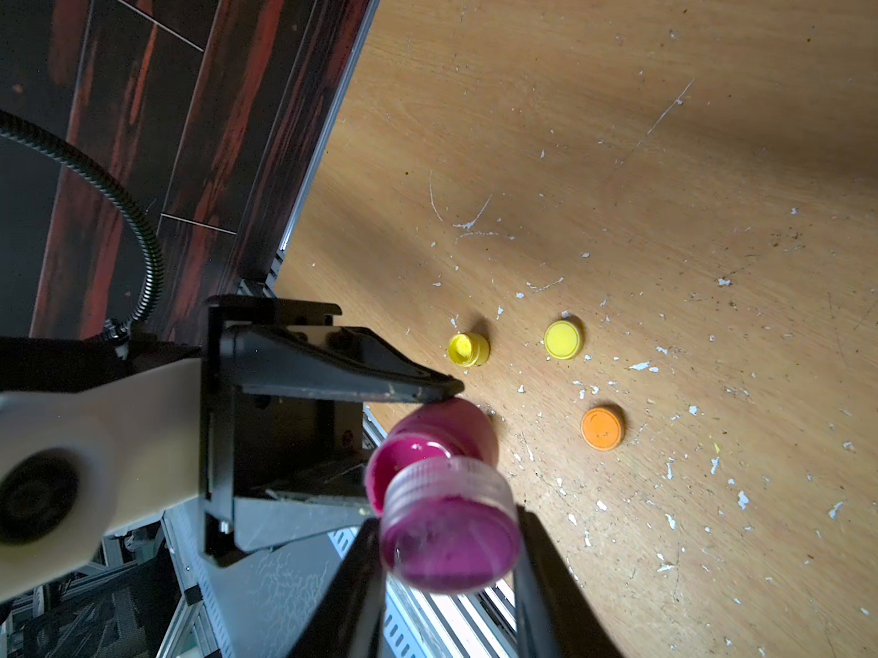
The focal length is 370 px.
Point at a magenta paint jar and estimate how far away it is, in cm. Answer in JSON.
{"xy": [448, 428], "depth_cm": 10.6}
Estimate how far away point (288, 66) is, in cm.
58.6
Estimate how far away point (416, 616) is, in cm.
41.1
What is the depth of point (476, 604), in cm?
37.4
